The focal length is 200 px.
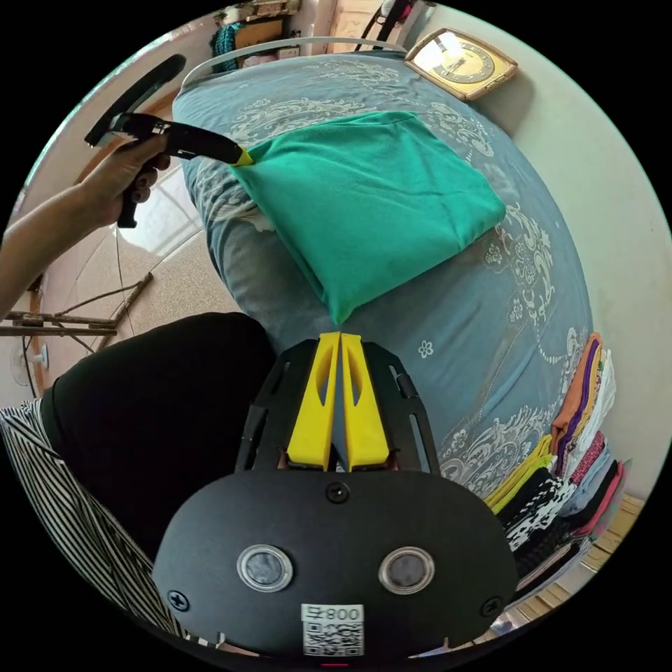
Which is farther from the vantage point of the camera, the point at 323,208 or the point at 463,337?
the point at 463,337

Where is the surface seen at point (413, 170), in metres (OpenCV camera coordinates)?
(0.121, -0.274, 0.232)

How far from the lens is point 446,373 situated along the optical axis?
268 millimetres

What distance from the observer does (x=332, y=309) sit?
0.23 metres

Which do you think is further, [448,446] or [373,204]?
[448,446]

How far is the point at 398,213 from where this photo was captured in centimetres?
22.4

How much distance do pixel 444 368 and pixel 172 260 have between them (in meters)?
1.16

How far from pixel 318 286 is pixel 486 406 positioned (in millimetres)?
350

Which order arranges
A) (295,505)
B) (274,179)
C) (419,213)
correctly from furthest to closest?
(419,213)
(274,179)
(295,505)

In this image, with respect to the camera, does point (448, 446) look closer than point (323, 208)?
No

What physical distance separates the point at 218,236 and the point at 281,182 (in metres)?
0.12

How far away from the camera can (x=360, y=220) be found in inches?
8.26

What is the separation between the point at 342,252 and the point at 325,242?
0.073 feet

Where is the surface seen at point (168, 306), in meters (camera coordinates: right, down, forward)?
(-0.799, -0.158, 0.707)

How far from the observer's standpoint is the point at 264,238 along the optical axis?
226 mm

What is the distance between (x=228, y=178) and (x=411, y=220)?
11.16 inches

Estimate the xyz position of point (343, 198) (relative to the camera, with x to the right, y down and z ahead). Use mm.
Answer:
(6, -173, 203)

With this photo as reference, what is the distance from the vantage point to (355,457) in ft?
0.20

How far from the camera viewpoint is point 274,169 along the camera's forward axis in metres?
0.19

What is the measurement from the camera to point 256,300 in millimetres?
231

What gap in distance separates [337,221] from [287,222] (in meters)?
0.06

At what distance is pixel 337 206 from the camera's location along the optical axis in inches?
7.94

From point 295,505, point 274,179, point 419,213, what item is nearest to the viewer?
point 295,505
